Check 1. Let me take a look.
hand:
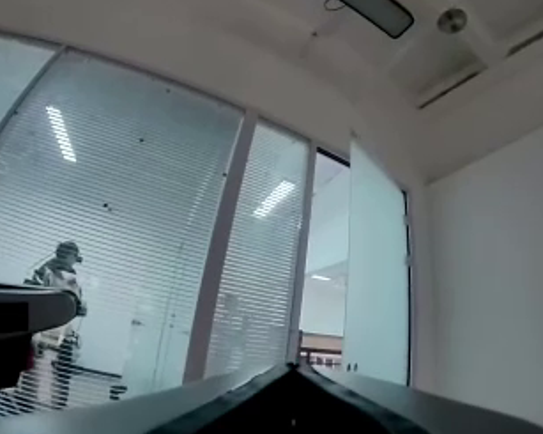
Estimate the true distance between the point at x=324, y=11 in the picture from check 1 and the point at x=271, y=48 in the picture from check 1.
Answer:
0.67 meters
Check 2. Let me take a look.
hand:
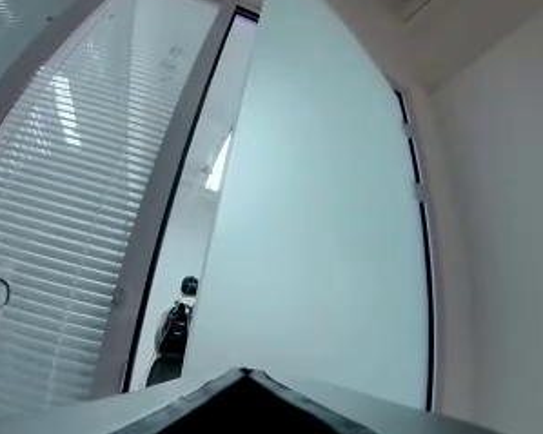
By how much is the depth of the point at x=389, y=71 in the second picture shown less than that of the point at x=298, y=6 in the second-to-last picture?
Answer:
0.65 meters
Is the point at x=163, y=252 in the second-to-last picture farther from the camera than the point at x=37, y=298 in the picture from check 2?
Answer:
Yes
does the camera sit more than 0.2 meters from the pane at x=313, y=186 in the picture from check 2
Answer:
Yes
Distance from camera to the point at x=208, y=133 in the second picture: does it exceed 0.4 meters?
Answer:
Yes
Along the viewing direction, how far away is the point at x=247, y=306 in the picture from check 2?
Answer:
0.28 meters
